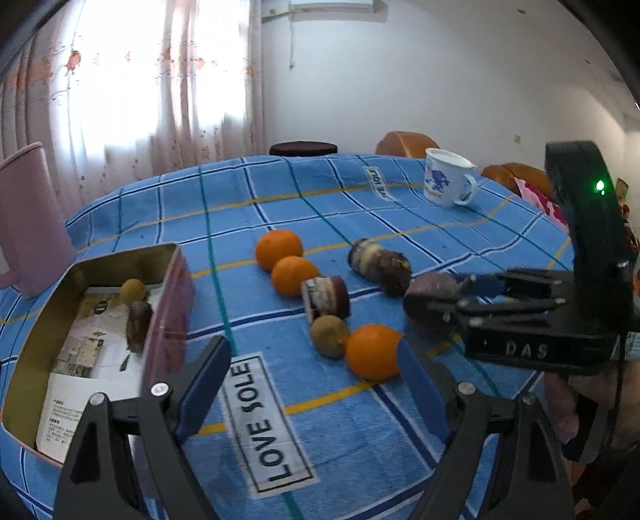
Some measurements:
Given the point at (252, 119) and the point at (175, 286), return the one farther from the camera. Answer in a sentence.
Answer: The farther one is the point at (252, 119).
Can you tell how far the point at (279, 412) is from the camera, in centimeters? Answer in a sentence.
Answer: The point at (279, 412) sits about 12.8 centimetres away.
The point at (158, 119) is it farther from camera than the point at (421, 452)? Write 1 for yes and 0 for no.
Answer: 1
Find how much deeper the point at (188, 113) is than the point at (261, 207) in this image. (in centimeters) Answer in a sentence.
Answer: The point at (188, 113) sits 75.7 centimetres further back.
